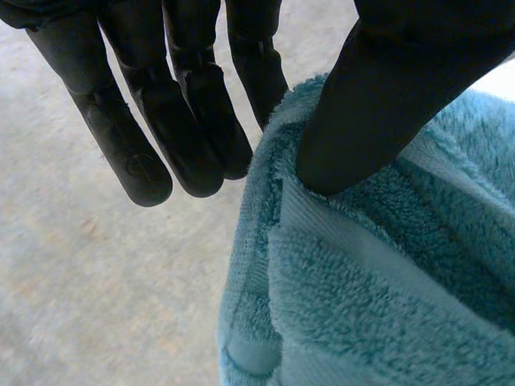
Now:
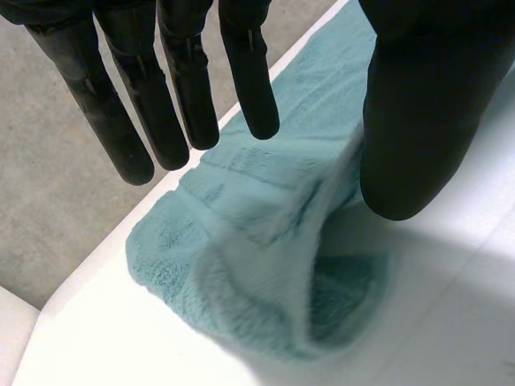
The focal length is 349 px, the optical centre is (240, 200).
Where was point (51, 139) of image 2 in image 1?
[151, 352]
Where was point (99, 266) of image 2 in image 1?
out of view
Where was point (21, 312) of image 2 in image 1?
out of view
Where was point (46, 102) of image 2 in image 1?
[148, 321]
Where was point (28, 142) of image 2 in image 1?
[133, 357]
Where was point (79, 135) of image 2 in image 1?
[173, 346]
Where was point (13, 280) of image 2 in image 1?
out of view
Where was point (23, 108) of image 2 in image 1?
[131, 329]
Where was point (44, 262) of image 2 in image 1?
out of view
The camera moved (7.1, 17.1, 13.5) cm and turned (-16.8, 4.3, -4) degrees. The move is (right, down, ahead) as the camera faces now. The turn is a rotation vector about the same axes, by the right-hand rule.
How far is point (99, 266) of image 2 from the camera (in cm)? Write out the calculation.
Match in image 1: out of view, so can't triangulate
Depth ~ 50.1 cm
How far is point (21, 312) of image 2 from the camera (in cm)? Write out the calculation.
Match in image 1: out of view, so can't triangulate
Depth ~ 52.7 cm
